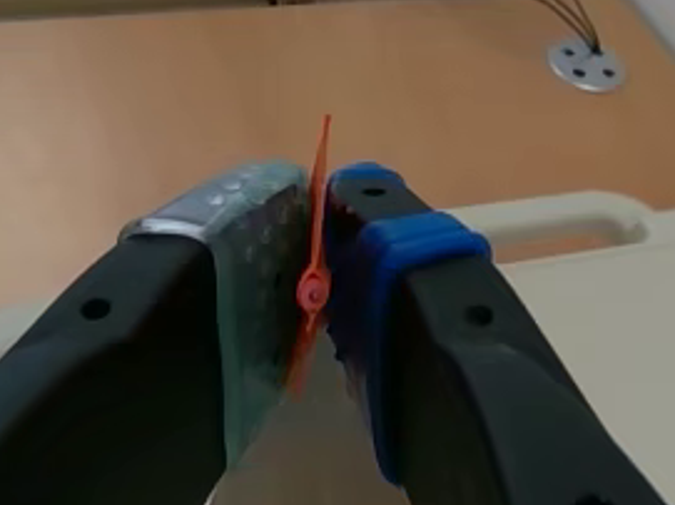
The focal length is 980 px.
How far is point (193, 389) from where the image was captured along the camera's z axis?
0.101m

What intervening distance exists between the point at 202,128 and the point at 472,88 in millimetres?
235

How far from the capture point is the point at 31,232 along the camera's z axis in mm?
677

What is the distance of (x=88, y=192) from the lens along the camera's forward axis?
700 mm

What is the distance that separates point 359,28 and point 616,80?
237 millimetres

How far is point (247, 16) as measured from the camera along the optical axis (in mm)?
852

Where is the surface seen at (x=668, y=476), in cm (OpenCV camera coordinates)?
(12.2, 8.2, 35.7)

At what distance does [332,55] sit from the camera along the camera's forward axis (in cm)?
83.1

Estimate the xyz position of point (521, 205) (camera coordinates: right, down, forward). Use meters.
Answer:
(0.085, -0.022, 0.446)

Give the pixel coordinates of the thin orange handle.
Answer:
(317, 267)

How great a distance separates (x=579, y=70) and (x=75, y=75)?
0.433 m

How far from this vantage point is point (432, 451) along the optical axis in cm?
9.1

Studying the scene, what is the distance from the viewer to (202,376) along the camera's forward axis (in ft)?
0.340

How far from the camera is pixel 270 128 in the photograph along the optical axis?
0.762 metres

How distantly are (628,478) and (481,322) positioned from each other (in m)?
0.027
